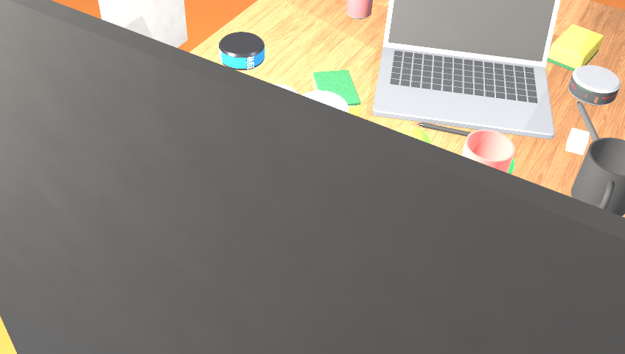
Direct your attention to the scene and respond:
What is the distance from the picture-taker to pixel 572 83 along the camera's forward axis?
1261 mm

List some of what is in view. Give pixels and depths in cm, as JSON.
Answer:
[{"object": "can", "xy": [242, 51], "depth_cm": 126.5}, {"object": "mug", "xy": [601, 180], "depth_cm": 100.4}]

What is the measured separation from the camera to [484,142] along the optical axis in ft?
3.33

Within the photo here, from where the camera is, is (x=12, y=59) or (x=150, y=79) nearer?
(x=150, y=79)

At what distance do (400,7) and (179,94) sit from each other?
32.90 inches

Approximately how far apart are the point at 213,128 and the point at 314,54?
793 millimetres

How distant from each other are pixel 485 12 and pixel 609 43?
0.30 m

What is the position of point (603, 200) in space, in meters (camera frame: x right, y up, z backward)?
(0.413, -0.033, -0.982)

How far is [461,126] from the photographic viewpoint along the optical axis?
118.3 cm

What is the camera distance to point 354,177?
0.52 metres

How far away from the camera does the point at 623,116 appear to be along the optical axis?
4.038 feet

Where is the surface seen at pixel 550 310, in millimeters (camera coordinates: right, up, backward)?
(171, -96, -497)

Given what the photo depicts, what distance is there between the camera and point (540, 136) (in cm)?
117.1

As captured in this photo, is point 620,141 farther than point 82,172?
Yes

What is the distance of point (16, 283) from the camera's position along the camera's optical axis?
1.01 m

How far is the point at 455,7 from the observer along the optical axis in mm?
1298

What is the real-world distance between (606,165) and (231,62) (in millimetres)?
665

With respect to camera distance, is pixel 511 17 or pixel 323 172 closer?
pixel 323 172
